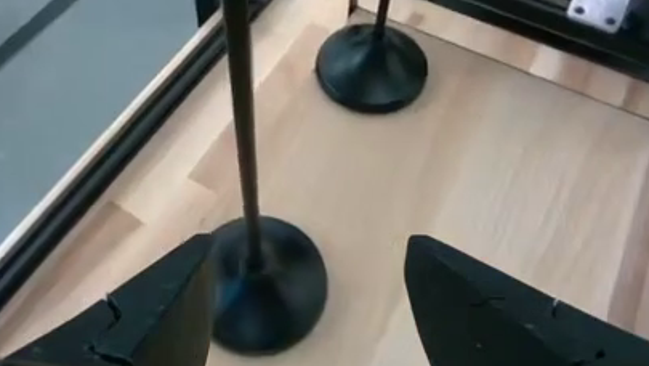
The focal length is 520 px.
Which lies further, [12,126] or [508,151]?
[12,126]

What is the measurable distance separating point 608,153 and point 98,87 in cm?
148.8

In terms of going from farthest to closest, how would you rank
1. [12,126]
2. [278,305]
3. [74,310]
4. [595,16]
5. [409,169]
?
[12,126] > [595,16] > [74,310] > [409,169] > [278,305]

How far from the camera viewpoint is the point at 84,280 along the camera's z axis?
394 millimetres

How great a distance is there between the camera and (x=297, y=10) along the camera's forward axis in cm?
55.5

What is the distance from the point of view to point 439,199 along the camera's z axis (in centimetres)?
28.8

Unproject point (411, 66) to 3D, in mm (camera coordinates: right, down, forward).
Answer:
(51, -70, 318)

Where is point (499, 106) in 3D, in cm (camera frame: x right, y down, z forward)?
(10.3, -4.6, 32.3)

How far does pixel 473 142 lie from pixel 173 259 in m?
0.248

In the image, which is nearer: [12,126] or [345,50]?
[345,50]

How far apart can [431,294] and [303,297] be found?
0.156 meters

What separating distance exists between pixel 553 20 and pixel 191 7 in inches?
54.37

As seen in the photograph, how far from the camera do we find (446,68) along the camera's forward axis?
335 mm

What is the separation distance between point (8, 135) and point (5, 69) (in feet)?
0.864

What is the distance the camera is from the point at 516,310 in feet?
0.248

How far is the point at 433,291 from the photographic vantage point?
0.314ft

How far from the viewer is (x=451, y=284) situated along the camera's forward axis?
0.293ft

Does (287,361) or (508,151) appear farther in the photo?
(508,151)

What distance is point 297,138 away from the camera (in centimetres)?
30.1

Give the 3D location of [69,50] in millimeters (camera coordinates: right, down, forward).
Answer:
(-820, -425, 1571)

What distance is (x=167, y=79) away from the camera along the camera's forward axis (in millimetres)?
477

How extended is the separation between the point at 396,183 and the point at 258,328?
11.0 cm

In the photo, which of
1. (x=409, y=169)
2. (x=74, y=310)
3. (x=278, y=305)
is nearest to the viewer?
(x=278, y=305)
